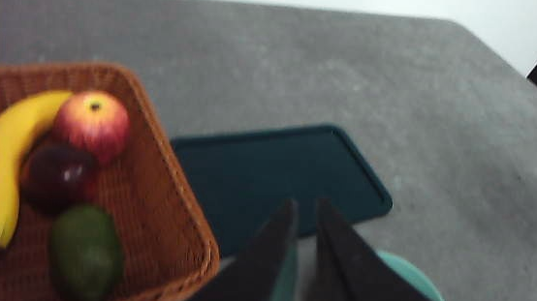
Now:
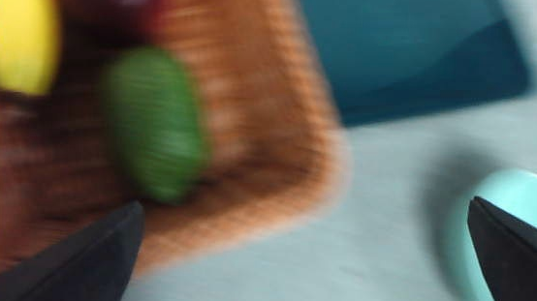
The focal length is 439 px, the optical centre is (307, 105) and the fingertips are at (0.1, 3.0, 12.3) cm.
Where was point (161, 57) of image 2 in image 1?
[92, 208]
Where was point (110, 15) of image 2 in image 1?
[58, 188]
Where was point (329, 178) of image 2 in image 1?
[216, 265]
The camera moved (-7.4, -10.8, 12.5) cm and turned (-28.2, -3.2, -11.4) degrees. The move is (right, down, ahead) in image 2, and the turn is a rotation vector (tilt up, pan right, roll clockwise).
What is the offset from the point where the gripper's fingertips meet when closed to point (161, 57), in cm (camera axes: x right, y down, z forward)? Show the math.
Same point in image 1: (92, 208)
Lens distortion: small
With the camera's turn undone = (92, 208) rotated by (28.2, 3.2, 11.4) degrees = (122, -54)
Disparity in y = -54 - 57 = -111 px
Pixels from centre = -54 - 105 = -159 px
Depth = (focal length * move down - pixels from centre * move ahead) / disparity = (439 * (-10.8) - (-159) * 12.5) / (-111) = (-4741.2 - (-1987.5)) / (-111) = -2753.7 / (-111) = 24.8 cm
Right of the camera = (x - centre x) * depth / focal length = (161 - 307) * 24.8 / 439 = -8.2 cm
Down from the camera = (y - centre y) * depth / focal length = (57 - 105) * 24.8 / 439 = -2.7 cm
From the fingertips = (right, down, depth) - fingertips = (-8.2, -2.7, 24.8) - (0.1, 3.0, 12.3) = (-8.3, -5.7, 12.5) cm
Between the fingers? no
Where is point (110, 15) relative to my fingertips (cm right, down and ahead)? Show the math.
Same point in image 1: (58, 188)
Lens distortion: small
With the camera's turn undone = (58, 188) rotated by (28.2, 3.2, 11.4) degrees = (87, -83)
Disparity in y = -83 - 15 = -98 px
Pixels from centre = -83 - 105 = -188 px
Depth = (focal length * move down - pixels from centre * move ahead) / disparity = (439 * (-10.8) - (-188) * 12.5) / (-98) = (-4741.2 - (-2350)) / (-98) = -2391.2 / (-98) = 24.4 cm
Right of the camera = (x - centre x) * depth / focal length = (110 - 307) * 24.4 / 439 = -10.9 cm
Down from the camera = (y - centre y) * depth / focal length = (15 - 105) * 24.4 / 439 = -5.0 cm
From the fingertips = (right, down, depth) - fingertips = (-10.9, -5.0, 24.4) - (0.1, 3.0, 12.3) = (-11.0, -8.0, 12.1) cm
Between the fingers? no
